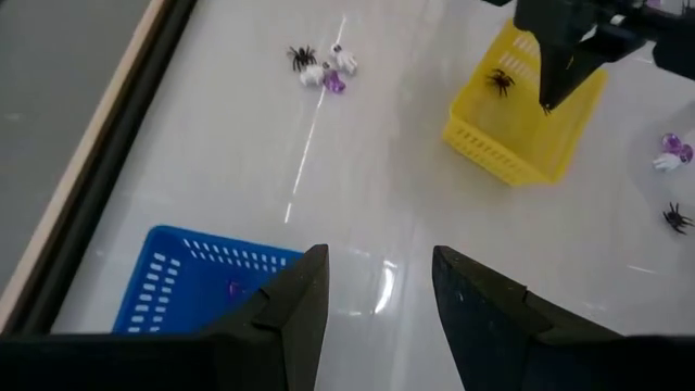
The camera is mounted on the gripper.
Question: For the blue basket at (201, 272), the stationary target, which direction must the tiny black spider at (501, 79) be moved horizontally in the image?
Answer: left

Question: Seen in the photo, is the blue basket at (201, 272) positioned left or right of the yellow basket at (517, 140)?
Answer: left

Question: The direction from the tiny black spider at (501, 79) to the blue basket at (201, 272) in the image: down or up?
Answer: down

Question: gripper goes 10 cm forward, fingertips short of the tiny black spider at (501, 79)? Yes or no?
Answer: yes

